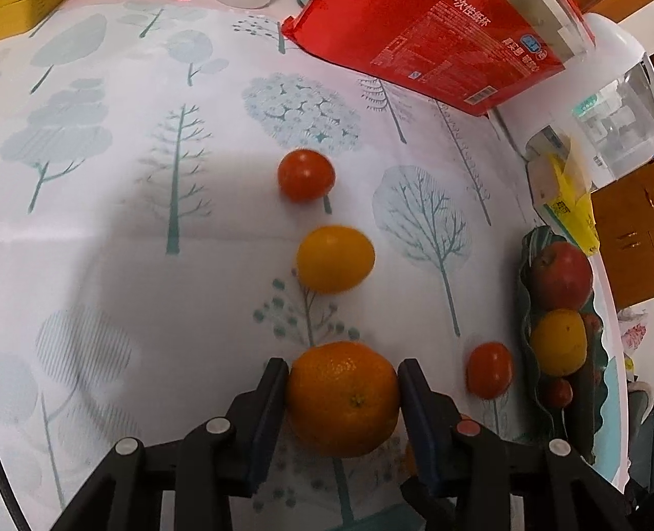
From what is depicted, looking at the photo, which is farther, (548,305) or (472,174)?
(472,174)

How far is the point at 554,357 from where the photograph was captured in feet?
0.603

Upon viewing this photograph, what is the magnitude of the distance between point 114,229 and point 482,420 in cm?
23.6

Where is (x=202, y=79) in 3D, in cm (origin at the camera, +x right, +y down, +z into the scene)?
(-8.2, -12.3, 16.9)

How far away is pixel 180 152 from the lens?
0.144 meters

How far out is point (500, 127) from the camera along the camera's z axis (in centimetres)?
39.6

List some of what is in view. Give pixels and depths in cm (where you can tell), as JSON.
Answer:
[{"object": "tomato", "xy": [306, 175], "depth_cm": 14.8}, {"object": "cloth", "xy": [110, 249], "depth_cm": 11.3}, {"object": "dish", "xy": [528, 341]}, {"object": "yellow fruit", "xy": [335, 259], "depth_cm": 13.2}]

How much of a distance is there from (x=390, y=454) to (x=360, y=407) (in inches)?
2.52

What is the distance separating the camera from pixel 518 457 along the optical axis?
6.2 centimetres

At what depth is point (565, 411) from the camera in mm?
209

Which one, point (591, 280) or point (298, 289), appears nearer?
point (298, 289)

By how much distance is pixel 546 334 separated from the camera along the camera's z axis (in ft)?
0.635

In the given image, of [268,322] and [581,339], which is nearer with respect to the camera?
[268,322]

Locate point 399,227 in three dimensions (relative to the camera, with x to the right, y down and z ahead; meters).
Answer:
(0.045, -0.024, 0.196)

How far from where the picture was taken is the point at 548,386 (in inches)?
8.08

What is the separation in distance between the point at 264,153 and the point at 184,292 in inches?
3.56

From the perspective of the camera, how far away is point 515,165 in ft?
1.189

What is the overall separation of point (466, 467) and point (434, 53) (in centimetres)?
30.3
